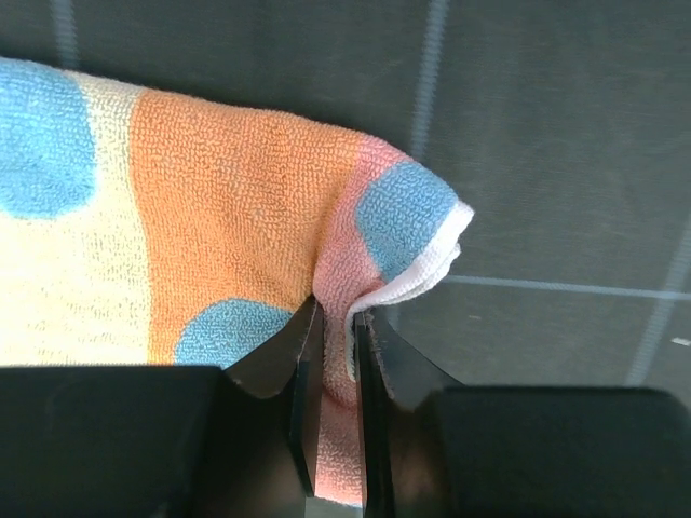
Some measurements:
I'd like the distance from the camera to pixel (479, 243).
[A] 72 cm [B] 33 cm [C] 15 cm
C
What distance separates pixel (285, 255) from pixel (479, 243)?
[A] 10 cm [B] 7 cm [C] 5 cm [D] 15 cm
B
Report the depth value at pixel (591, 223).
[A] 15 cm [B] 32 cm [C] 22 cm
A
